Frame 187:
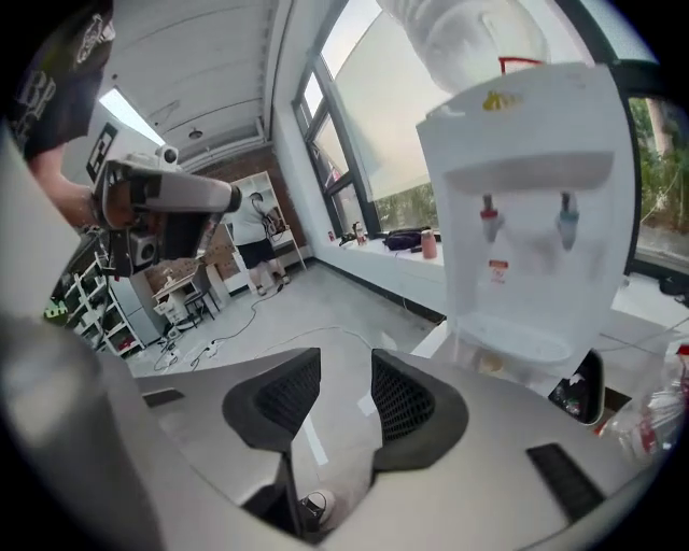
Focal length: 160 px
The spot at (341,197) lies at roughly 2.0 meters from the camera.
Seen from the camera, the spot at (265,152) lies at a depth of 2.4 meters.
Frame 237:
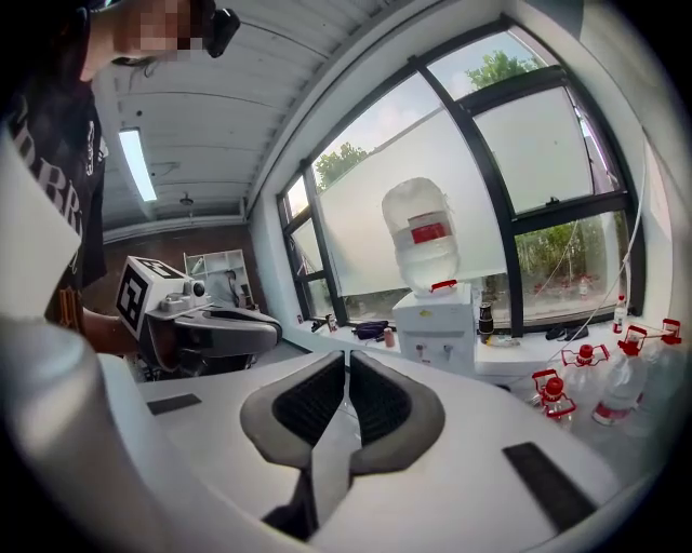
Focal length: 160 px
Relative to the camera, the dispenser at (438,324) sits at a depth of 0.5 meters.
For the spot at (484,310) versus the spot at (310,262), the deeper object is the spot at (310,262).
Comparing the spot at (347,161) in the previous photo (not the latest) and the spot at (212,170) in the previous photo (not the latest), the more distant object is the spot at (212,170) in the previous photo (not the latest).
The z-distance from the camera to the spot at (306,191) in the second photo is 2.0 meters.
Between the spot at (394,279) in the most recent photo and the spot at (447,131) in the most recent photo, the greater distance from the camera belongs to the spot at (394,279) in the most recent photo.
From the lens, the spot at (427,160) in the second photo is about 1.0 meters away.
